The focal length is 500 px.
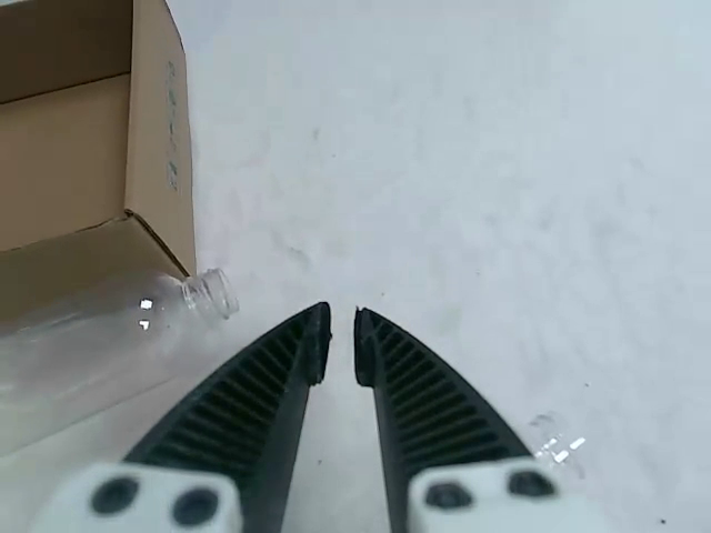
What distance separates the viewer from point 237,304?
0.20 meters

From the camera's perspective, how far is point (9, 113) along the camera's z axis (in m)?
0.27

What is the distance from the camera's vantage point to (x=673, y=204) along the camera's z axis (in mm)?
201

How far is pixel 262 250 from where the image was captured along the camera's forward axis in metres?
0.21

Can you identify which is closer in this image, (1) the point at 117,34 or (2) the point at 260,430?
(2) the point at 260,430

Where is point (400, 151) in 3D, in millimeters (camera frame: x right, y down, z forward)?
(15, -55, 237)

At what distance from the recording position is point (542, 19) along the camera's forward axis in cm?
27.9

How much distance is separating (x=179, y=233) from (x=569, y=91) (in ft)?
0.63

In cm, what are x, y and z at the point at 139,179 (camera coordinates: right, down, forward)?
(-7.3, -2.8, 16.1)

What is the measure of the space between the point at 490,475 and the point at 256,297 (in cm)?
13.9

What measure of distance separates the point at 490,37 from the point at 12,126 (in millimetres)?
263

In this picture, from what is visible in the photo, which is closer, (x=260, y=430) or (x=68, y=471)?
(x=260, y=430)

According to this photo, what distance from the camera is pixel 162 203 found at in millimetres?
181

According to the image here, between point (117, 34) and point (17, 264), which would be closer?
point (17, 264)

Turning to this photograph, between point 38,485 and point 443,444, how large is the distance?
15.4cm

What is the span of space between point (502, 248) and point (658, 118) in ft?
0.33

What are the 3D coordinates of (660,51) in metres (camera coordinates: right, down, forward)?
(0.147, -0.108, 0.252)

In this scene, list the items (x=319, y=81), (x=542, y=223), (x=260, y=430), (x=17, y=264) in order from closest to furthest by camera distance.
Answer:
(x=260, y=430) → (x=17, y=264) → (x=542, y=223) → (x=319, y=81)

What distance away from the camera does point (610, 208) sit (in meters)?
0.20

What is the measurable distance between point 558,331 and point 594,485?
51 mm

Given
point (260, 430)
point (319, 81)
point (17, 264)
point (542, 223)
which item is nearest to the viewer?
point (260, 430)

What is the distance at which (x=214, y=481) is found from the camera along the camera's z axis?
0.248 feet

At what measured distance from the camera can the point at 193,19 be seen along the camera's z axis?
320 mm
